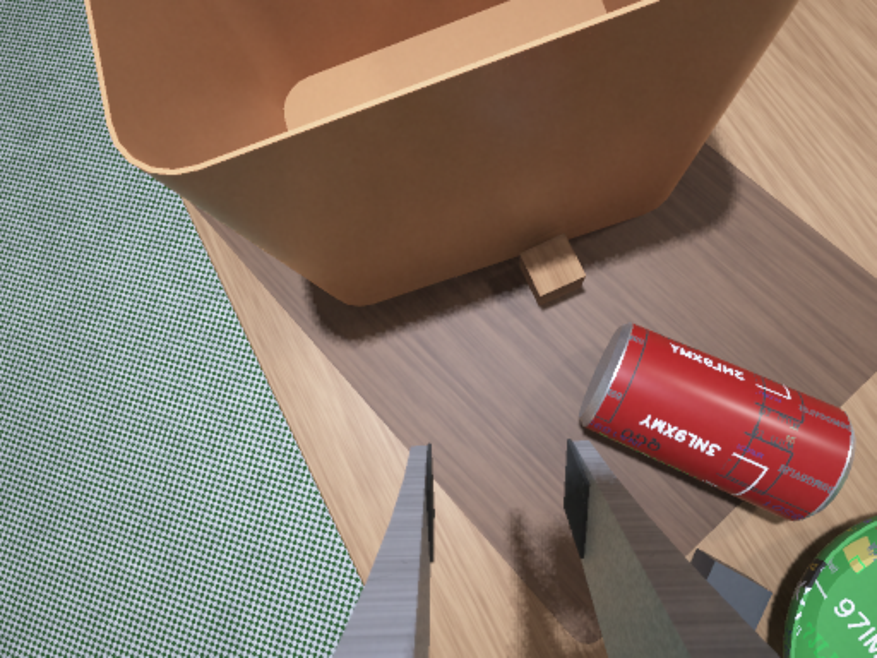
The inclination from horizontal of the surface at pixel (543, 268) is 0 deg.
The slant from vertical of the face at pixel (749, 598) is 90 deg.
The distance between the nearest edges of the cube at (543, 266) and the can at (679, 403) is 3.7 cm.
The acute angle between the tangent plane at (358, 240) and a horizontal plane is 90 deg.
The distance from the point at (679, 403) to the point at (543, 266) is 11.2 cm.
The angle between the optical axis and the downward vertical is 13 deg.
